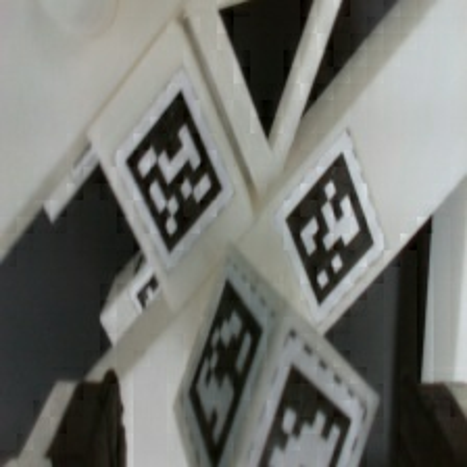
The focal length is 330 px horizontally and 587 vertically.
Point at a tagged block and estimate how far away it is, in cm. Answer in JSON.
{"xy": [259, 386], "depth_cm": 6.7}
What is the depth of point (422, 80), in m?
0.097
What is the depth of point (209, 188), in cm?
9.9
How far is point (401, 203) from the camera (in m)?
0.102
